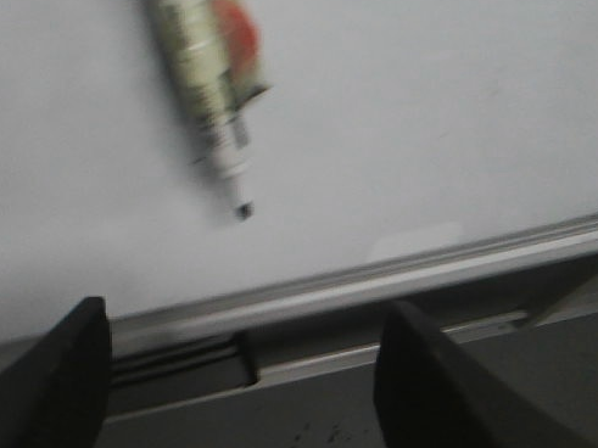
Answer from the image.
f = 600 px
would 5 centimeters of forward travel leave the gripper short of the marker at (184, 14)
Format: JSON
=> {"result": true}
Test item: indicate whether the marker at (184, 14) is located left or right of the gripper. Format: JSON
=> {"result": "left"}
